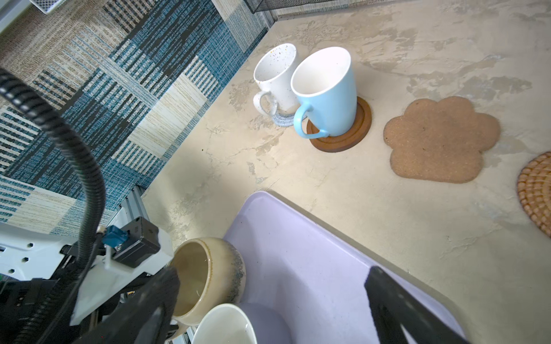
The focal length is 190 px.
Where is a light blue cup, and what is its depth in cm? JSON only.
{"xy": [322, 80], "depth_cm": 31.0}
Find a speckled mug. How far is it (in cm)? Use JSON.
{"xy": [219, 256], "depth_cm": 25.1}
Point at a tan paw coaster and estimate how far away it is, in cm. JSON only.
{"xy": [439, 139], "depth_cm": 25.1}
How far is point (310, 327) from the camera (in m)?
0.23
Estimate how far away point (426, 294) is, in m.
0.19
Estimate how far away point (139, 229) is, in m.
0.19
